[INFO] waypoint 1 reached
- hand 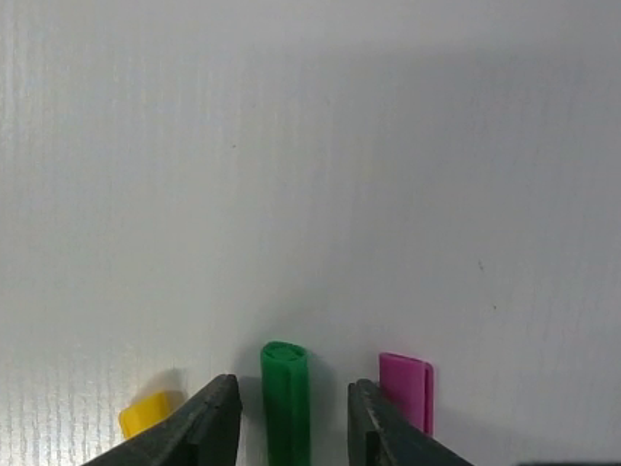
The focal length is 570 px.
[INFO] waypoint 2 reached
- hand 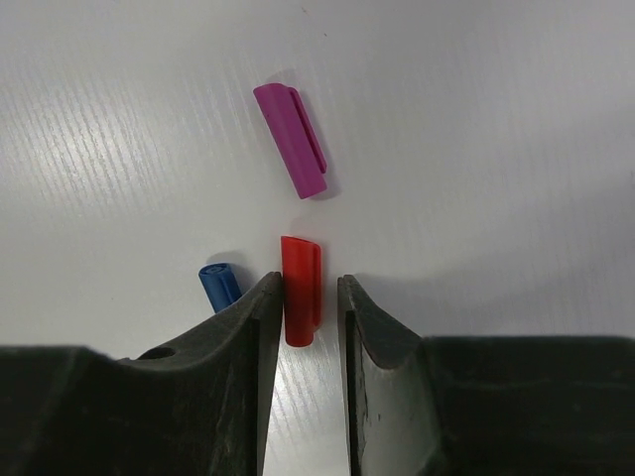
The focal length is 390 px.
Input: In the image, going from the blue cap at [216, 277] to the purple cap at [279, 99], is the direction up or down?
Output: up
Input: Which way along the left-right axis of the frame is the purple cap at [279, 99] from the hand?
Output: left
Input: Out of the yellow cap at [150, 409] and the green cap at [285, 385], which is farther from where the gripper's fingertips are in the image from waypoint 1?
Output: the yellow cap
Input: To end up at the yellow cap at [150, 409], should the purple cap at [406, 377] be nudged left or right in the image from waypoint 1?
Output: left
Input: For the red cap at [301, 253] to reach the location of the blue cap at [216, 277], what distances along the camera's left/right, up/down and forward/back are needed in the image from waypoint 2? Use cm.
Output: 3.1 cm to the left, 0.9 cm down and 0.0 cm forward
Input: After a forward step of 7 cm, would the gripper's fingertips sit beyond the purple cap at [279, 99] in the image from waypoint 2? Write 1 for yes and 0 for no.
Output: 1
